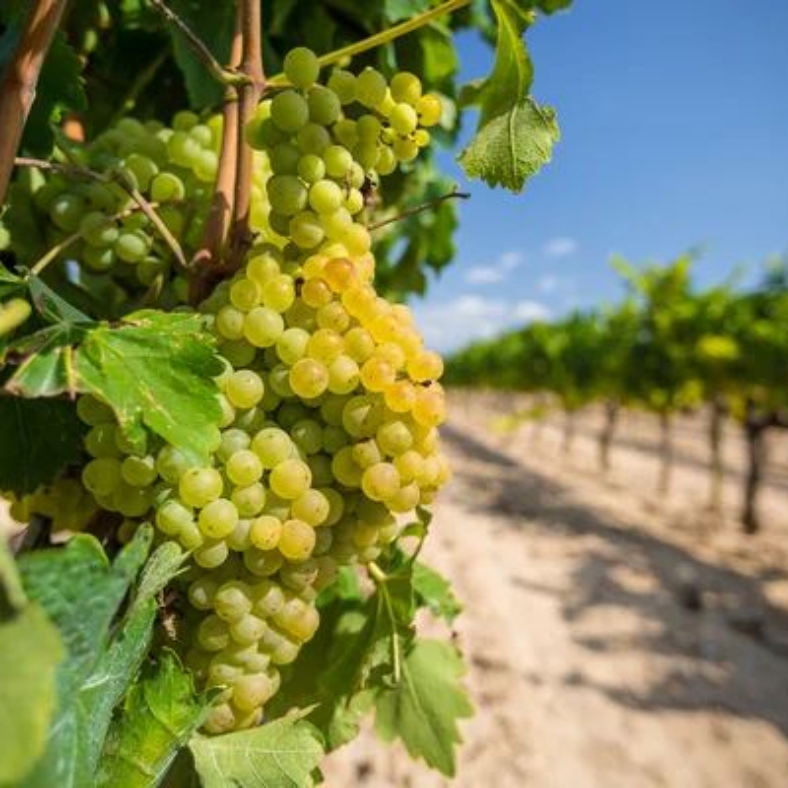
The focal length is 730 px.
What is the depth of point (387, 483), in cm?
25.2
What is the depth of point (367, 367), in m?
0.26
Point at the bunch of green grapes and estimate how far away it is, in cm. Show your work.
Pixel: (288, 393)
Endpoints: (223, 729), (347, 73)
Size in the image = √((347 - 223)² + (729 - 73)²) = 668 px
Physical size ≈ 24.0 cm
Depth = focal length × physical size / size in the image = 730 × 24.0 / 668 = 26.2 cm
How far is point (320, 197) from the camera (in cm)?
26.0
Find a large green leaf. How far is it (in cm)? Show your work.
Pixel: (134, 373)
Endpoints: (20, 343), (215, 394)
Size in the image = √((215 - 20)² + (394 - 343)²) = 202 px
Physical size ≈ 6.4 cm
Depth = focal length × physical size / size in the image = 730 × 6.4 / 202 = 23.1 cm
